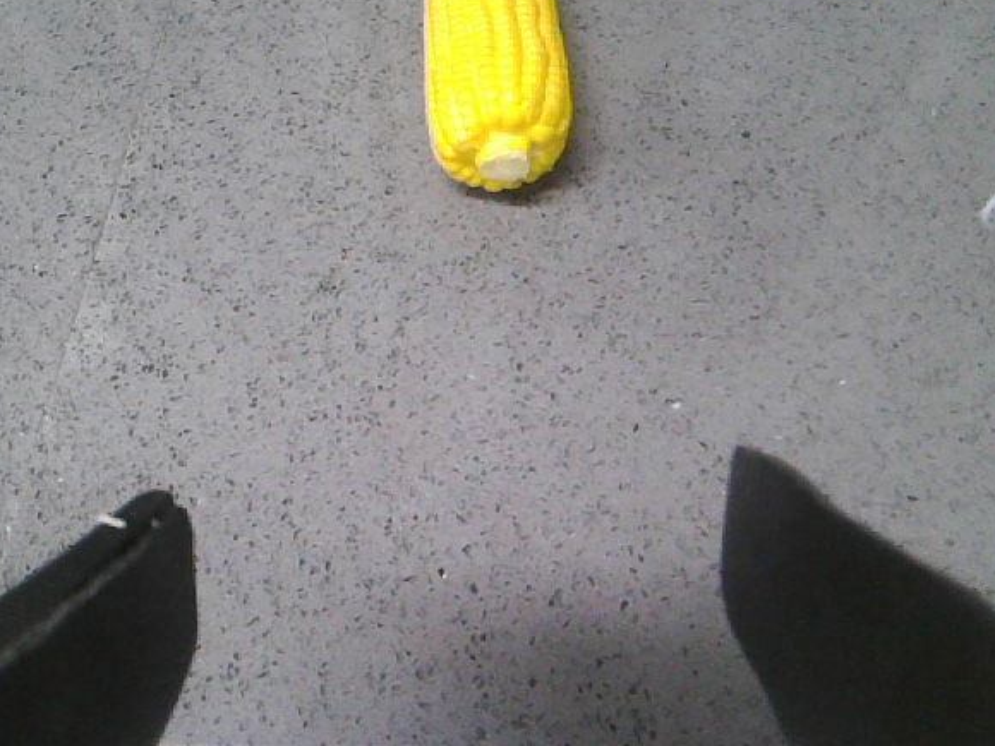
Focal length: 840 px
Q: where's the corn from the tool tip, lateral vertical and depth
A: Right 0.5 inches, then up 2.1 inches, then forward 8.0 inches
